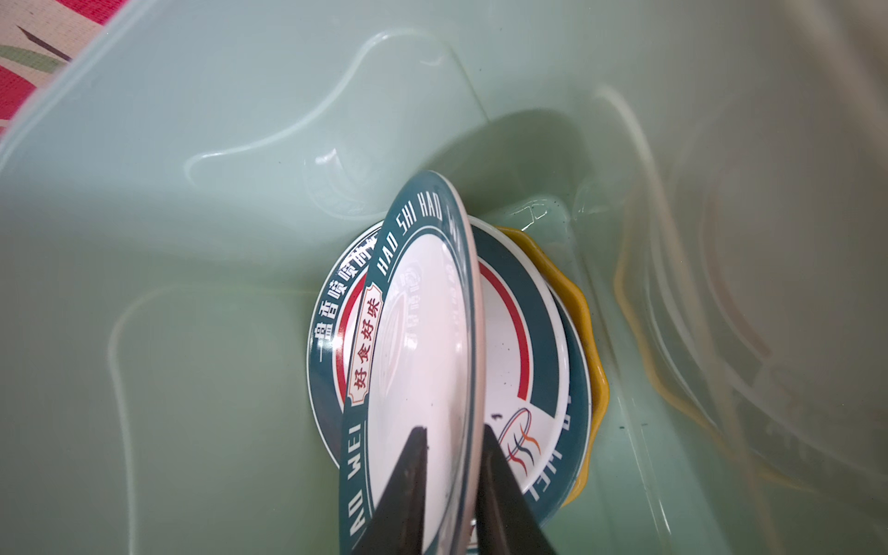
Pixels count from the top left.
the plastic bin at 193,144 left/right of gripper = left
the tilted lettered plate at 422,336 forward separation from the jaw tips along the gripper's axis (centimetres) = 4.6
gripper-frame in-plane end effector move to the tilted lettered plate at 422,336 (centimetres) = 1.0 left and 0.0 up
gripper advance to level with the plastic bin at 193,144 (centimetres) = 7.1
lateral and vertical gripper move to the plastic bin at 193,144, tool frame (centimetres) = 10.2 left and 7.2 up
